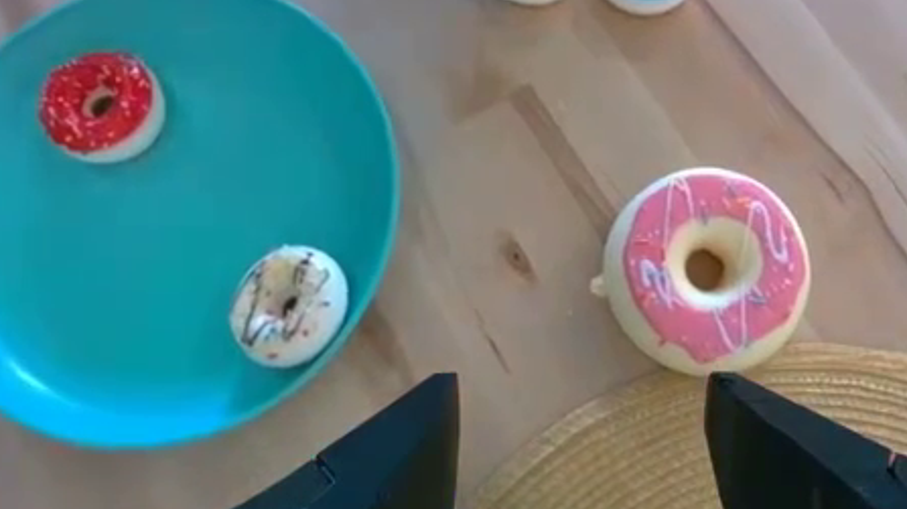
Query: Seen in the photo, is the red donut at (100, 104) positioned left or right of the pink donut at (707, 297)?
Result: left
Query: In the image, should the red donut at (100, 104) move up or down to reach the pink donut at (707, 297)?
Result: down
